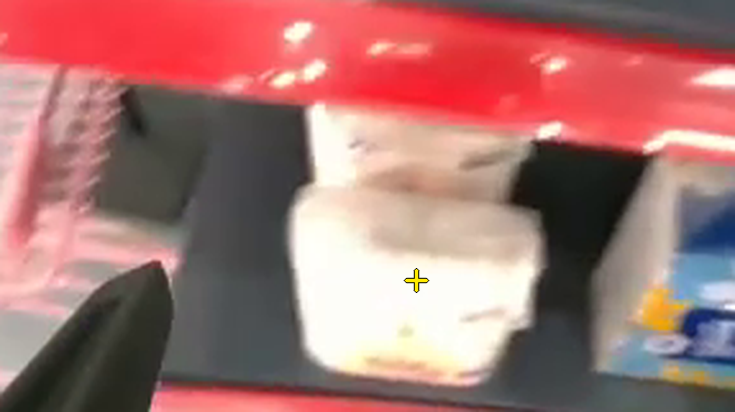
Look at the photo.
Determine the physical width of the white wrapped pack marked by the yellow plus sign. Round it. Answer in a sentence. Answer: I'd put it at 6 inches.
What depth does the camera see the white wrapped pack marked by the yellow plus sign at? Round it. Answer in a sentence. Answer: Its depth is about 22 inches.
